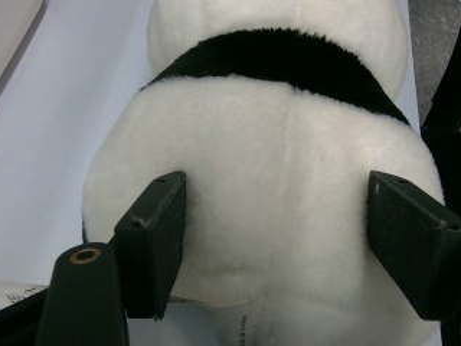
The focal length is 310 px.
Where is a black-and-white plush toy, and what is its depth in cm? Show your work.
Location: (264, 113)
Edge pixels: (90, 173), (435, 173)
Size in the image = 435 - 90 = 345 px
Real size ~ 12.2 cm
Distance = focal length * real size / size in the image = 310 * 12.2 / 345 = 11.0 cm
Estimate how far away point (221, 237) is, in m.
0.097
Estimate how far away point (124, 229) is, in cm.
6.6
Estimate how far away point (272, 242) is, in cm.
9.6
